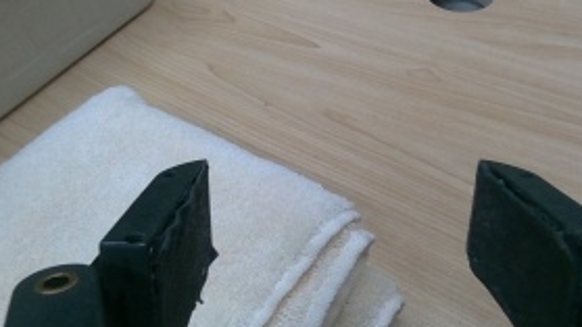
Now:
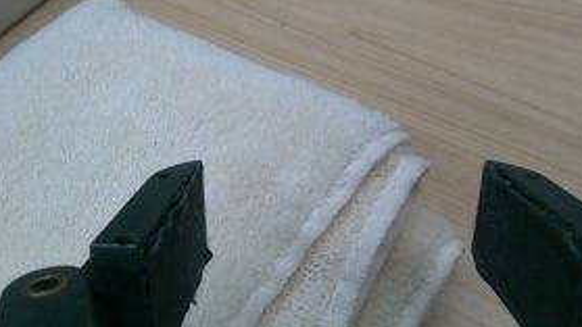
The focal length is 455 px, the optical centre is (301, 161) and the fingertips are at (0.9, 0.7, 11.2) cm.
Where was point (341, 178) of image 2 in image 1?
[305, 248]
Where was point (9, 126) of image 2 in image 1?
[45, 199]
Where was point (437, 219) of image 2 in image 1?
[382, 278]
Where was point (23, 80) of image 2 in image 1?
[57, 160]
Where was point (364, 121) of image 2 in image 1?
[324, 203]
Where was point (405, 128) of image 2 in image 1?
[362, 201]
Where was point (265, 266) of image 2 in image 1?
[245, 316]
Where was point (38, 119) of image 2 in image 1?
[68, 194]
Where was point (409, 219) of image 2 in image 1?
[360, 279]
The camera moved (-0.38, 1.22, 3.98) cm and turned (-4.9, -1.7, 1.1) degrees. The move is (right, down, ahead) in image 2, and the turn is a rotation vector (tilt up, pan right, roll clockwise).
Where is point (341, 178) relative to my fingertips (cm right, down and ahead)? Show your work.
Same point in image 1: (305, 248)
Lens distortion: small
With the camera's turn undone = (305, 248) rotated by (4.9, 1.7, -1.1) degrees = (320, 208)
Disparity in y = 208 - 178 = 30 px
Pixels from centre = 208 - 161 = 47 px
Depth = (focal length · move down - pixels from centre · move ahead) / disparity = (455 · 1.22 - 47 · 3.98) / 30 = (555.1 - 187.06) / 30 = 368.04 / 30 = 12.3 cm
Right of the camera = (x - centre x) · depth / focal length = (341 - 301) · 12.3 / 455 = 1.1 cm
Down from the camera = (y - centre y) · depth / focal length = (178 - 161) · 12.3 / 455 = 0.5 cm
Offset = (right, down, depth) - fingertips = (1.1, 0.5, 12.3) - (0.9, 0.7, 11.2) = (0.2, -0.2, 1.1) cm
Is that point where the fingertips would close? maybe
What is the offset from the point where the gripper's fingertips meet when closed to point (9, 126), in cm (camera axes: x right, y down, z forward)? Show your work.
Same point in image 1: (45, 199)
Lens distortion: small
With the camera's turn undone = (45, 199) rotated by (4.9, 1.7, -1.1) degrees = (64, 164)
Disparity in x = 64 - 9 = 55 px
Pixels from centre = 64 - 301 = -237 px
Depth = (focal length · move right - pixels from centre · move ahead) / disparity = (455 · (-0.38) - (-237) · 3.98) / 55 = (-172.9 - (-943.26)) / 55 = 770.36 / 55 = 14.0 cm
Right of the camera = (x - centre x) · depth / focal length = (9 - 301) · 14.0 / 455 = -9.0 cm
Down from the camera = (y - centre y) · depth / focal length = (126 - 161) · 14.0 / 455 = -1.1 cm
Offset = (right, down, depth) - fingertips = (-9.0, -1.1, 14.0) - (0.9, 0.7, 11.2) = (-9.9, -1.8, 2.8) cm
Is that point where the fingertips would close? no
